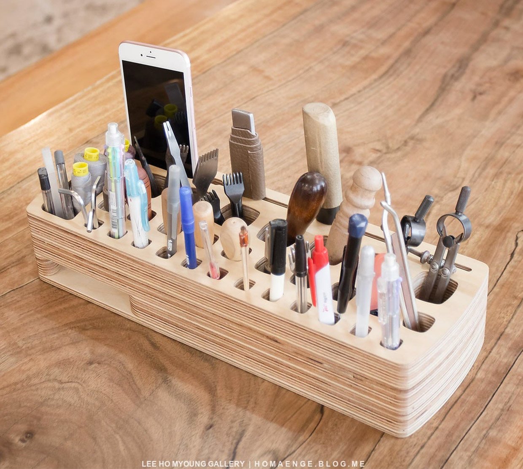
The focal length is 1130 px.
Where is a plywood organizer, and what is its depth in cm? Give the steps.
Location: (272, 323)
Opposite edges: (33, 242), (466, 370)
Apparent span = sqrt((466 - 33)^2 + (370 - 242)^2) = 452 px
Physical span: about 35.6 cm
Distance from the camera = focal length * physical span / apparent span = 1130 * 35.6 / 452 = 89.0 cm
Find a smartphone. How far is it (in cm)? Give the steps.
Location: (158, 100)
Opposite edges: (144, 44), (188, 176)
Apparent span = sqrt((188 - 144)^2 + (176 - 44)^2) = 139 px
Physical span: about 12.3 cm
Distance from the camera = focal length * physical span / apparent span = 1130 * 12.3 / 139 = 100.0 cm
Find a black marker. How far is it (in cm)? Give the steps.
Location: (351, 260)
Opposite edges: (340, 312), (358, 213)
Apparent span = sqrt((358 - 340)^2 + (312 - 213)^2) = 101 px
Physical span: about 7.5 cm
Distance from the camera = focal length * physical span / apparent span = 1130 * 7.5 / 101 = 83.9 cm
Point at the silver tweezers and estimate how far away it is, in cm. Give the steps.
Location: (400, 257)
Opposite edges: (381, 174), (414, 329)
Apparent span = sqrt((414 - 381)^2 + (329 - 174)^2) = 158 px
Physical span: about 12.0 cm
Distance from the camera = focal length * physical span / apparent span = 1130 * 12.0 / 158 = 85.8 cm
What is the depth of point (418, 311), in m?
0.867
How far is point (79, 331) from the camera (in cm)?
96.6
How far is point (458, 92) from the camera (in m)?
1.308
